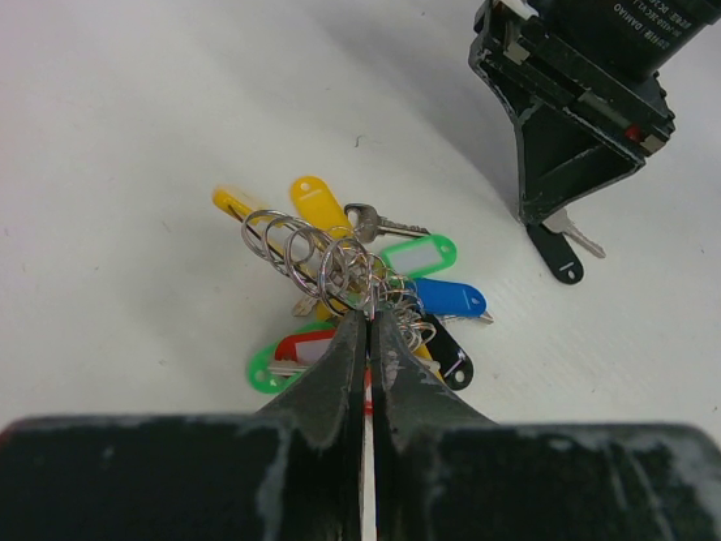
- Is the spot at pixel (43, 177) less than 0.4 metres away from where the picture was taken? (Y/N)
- Y
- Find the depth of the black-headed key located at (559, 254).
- Its depth is about 0.305 metres.
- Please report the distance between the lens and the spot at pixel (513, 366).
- Its depth is about 0.279 metres.
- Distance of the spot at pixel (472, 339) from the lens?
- 0.279 metres, roughly.
